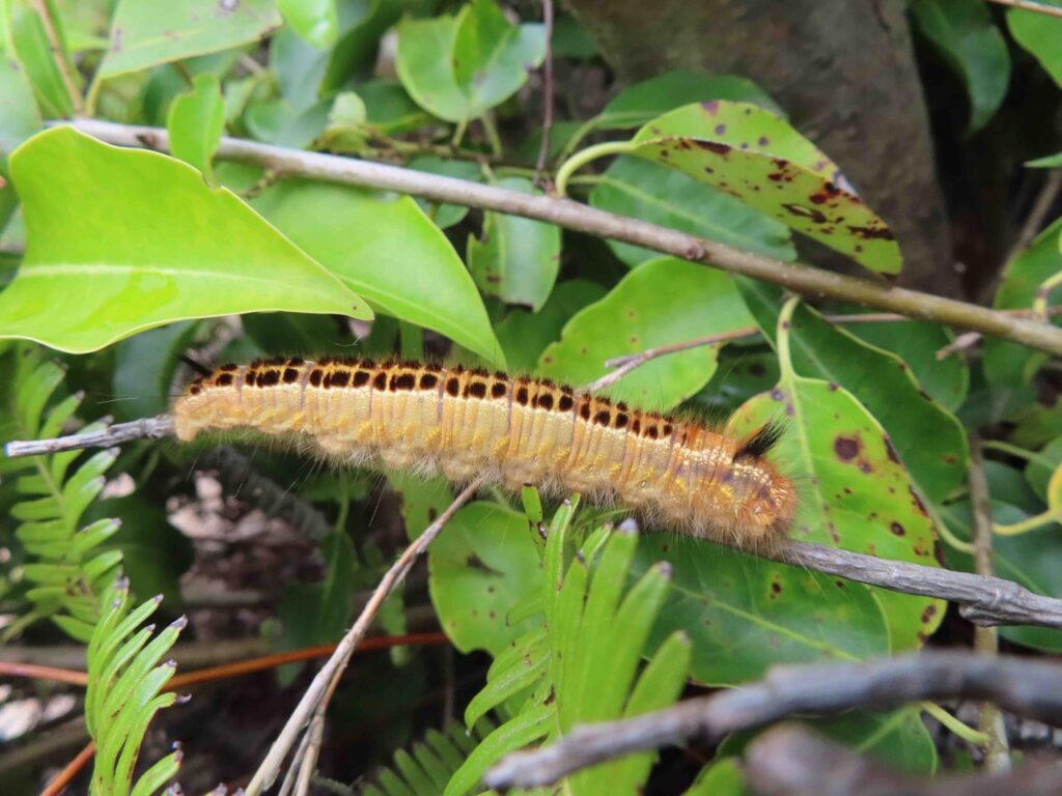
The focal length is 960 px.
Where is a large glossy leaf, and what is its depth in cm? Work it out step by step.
Position in the image: (771, 174)
Edge pixels: (659, 117), (898, 249)
Span in the image = √((898 − 659)² + (249 − 117)²) = 273 px
Real span ≈ 3.2 cm
Distance from the camera = focal length × real span ÷ span in the image = 960 × 3.2 ÷ 273 = 11.3 cm
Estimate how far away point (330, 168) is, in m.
0.121
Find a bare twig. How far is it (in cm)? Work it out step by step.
Position in the image: (980, 631)
Edge pixels: (974, 434), (997, 768)
Span in the image = √((997 − 974)² + (768 − 434)²) = 335 px
Real span ≈ 4.1 cm
Distance from the camera = focal length × real span ÷ span in the image = 960 × 4.1 ÷ 335 = 11.7 cm
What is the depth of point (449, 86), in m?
0.139
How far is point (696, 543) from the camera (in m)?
0.114
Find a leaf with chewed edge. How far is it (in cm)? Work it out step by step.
Position in the image: (848, 484)
Edge pixels: (779, 321), (931, 630)
Span in the image = √((931 − 779)² + (630 − 321)²) = 344 px
Real span ≈ 4.0 cm
Distance from the camera = focal length × real span ÷ span in the image = 960 × 4.0 ÷ 344 = 11.2 cm
